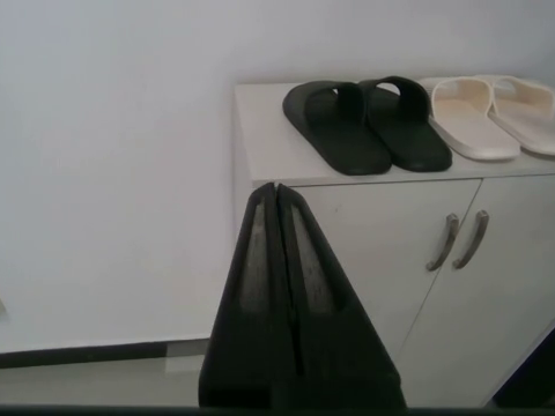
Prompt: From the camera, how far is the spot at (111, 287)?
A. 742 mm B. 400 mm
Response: A

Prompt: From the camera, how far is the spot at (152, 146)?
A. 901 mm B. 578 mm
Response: B

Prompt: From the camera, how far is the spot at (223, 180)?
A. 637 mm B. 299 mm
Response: A

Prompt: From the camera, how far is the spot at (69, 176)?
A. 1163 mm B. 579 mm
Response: B

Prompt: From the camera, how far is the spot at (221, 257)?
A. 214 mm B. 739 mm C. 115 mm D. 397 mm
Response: B

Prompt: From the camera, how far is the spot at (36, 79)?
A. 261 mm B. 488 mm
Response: B

